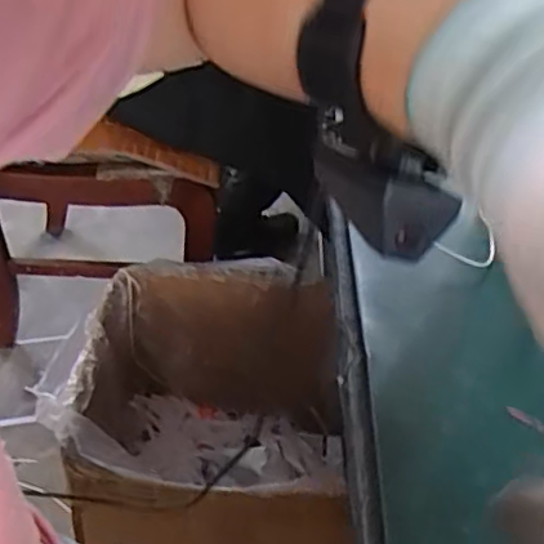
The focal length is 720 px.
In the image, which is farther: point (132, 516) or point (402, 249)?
point (132, 516)

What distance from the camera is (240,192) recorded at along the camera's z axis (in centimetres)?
171.5

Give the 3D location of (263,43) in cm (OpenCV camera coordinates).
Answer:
(-0.3, -9.1, 29.3)

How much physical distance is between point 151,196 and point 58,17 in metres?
0.953

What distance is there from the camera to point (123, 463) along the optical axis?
2.512 ft

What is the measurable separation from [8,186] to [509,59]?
1.144 m

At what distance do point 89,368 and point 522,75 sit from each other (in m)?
0.742

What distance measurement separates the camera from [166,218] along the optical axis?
1785 millimetres

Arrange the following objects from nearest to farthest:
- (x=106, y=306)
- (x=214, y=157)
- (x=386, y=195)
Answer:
(x=386, y=195) → (x=106, y=306) → (x=214, y=157)

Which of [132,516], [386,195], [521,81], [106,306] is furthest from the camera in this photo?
[106,306]

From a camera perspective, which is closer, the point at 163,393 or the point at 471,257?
the point at 471,257

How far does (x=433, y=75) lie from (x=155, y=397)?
103.0 cm

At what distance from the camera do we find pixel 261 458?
920mm

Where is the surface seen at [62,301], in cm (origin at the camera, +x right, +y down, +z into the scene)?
(-44.2, 6.2, 150.4)

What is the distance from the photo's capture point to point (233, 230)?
1757mm

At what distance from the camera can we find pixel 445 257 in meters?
0.552

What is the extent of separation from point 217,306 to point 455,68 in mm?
847

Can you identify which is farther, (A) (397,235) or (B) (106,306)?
(B) (106,306)

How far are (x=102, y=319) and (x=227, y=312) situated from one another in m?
0.189

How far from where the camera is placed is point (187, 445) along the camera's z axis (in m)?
1.100

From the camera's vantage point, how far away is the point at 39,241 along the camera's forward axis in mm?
1808

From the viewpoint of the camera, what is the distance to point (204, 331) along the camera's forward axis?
1076 millimetres

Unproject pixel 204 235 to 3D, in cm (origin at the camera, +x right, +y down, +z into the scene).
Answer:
(-11.7, -6.3, 124.5)
